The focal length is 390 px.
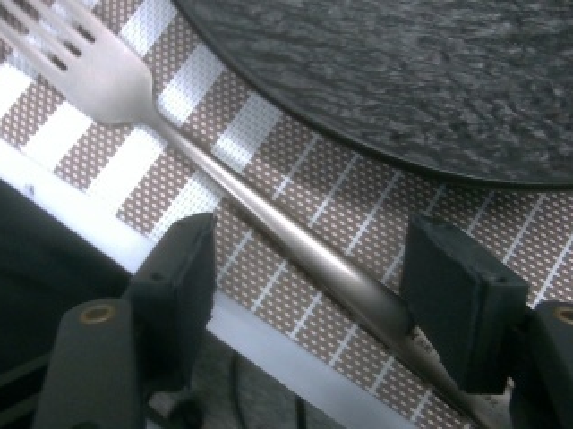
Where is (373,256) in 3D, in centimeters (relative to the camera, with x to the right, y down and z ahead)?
(2.4, 1.2, 11.0)

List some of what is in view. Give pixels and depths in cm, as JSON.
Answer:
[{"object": "striped mat", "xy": [521, 260], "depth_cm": 11.2}, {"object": "fork", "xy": [271, 218], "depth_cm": 10.9}]

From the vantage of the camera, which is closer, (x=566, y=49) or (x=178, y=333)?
(x=178, y=333)

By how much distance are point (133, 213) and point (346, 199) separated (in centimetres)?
6.1

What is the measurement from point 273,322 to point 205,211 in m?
0.036

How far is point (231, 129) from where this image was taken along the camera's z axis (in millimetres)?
113

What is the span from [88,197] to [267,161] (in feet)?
0.171

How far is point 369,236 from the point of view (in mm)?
111

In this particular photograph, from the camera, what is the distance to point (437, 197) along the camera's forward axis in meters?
0.113

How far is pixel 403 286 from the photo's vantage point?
108 millimetres

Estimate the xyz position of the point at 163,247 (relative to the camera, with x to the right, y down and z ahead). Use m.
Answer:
(-0.024, 0.007, 0.076)

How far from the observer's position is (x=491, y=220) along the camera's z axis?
0.113 metres

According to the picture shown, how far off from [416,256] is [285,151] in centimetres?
4.8

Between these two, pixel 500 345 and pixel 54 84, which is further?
pixel 54 84

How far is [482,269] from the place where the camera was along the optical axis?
0.069 m

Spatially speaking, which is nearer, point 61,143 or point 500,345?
point 500,345

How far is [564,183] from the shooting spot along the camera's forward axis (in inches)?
3.64

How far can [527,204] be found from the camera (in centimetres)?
11.4
